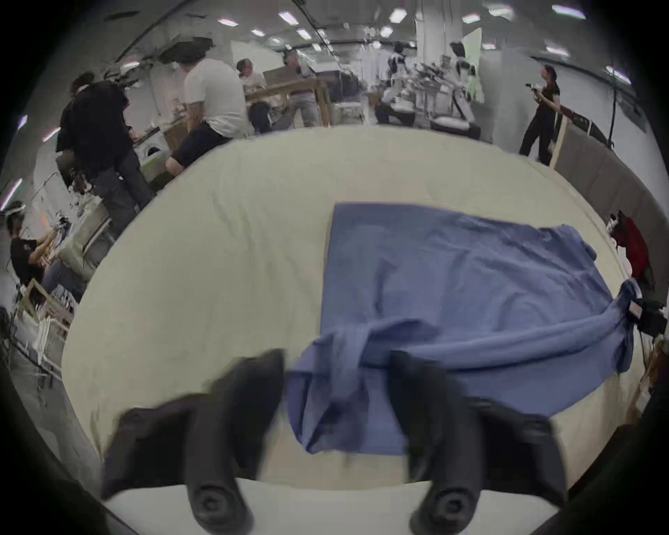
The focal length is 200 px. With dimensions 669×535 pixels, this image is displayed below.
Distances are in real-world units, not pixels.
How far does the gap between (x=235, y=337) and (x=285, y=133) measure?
0.878 meters

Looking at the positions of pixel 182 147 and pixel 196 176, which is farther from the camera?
pixel 182 147

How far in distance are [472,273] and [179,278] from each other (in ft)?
1.336

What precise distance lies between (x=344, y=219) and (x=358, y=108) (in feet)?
7.335

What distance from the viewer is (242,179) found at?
17.11 inches

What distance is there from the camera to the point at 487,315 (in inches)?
6.85

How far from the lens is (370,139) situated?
56.9 centimetres

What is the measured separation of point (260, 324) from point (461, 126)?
3.058m

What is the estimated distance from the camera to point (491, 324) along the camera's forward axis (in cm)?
16.7

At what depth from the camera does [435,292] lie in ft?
0.644

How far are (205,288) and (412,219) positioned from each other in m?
0.302

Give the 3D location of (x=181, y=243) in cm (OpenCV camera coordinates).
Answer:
(-28.5, -4.6, 29.6)

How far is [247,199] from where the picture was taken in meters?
0.361

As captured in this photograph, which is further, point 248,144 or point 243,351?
point 248,144

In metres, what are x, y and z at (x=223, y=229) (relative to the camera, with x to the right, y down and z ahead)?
(-0.193, -0.066, 0.304)

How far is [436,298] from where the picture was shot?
7.55 inches

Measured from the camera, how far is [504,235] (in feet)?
0.785

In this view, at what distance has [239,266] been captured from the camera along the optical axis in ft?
0.805

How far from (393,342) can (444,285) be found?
0.103m

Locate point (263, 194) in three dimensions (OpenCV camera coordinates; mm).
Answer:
(-145, -149, 366)

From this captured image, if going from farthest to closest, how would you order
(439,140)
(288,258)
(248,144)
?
(248,144), (439,140), (288,258)

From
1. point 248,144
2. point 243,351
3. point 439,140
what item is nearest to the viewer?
point 243,351

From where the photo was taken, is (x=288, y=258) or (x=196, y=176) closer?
(x=288, y=258)
